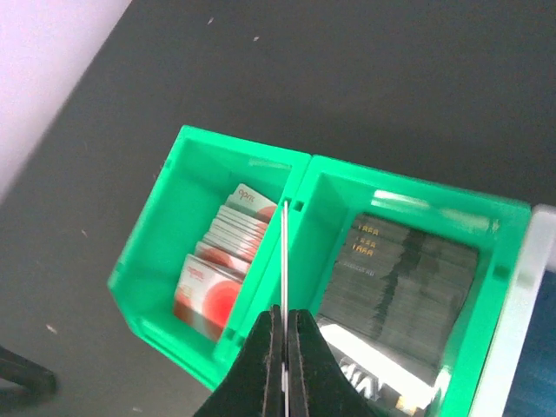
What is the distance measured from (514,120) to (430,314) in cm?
15.6

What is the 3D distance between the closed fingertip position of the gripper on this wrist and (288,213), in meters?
0.122

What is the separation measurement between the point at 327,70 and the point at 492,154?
167 mm

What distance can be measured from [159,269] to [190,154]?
0.101 meters

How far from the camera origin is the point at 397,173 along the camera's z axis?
0.273 m

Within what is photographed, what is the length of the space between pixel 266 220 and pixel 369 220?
9.3 cm

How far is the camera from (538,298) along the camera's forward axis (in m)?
0.201

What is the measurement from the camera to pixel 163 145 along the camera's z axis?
15.62 inches

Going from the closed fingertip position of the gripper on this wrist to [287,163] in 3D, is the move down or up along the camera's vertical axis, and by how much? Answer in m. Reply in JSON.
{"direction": "up", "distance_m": 0.064}

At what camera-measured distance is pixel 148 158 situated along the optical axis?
401 millimetres

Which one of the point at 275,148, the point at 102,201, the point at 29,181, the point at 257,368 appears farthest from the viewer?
the point at 29,181

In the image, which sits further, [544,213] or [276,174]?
[276,174]

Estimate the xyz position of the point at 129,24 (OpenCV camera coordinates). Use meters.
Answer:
(-0.218, -0.277, 0.505)

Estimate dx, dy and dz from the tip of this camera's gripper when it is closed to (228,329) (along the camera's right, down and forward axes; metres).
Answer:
(-0.031, 0.040, 0.112)

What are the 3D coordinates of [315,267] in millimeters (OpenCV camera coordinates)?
(30, 42, 249)

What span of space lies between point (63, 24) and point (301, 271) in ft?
1.840

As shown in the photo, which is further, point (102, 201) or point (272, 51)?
point (102, 201)

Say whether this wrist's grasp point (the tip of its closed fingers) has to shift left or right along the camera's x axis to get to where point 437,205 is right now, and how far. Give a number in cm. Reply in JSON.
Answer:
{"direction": "right", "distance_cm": 8.5}

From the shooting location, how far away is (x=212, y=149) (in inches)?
10.72

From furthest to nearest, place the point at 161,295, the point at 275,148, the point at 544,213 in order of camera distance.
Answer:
the point at 161,295 → the point at 275,148 → the point at 544,213

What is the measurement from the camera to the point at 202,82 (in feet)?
1.311

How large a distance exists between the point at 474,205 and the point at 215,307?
20.2cm

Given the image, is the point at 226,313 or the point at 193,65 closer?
the point at 226,313

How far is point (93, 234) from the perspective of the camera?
403 millimetres

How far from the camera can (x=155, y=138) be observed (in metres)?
0.406

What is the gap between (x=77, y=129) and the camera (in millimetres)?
481

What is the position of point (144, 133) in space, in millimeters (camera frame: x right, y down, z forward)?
(-160, -94, 417)
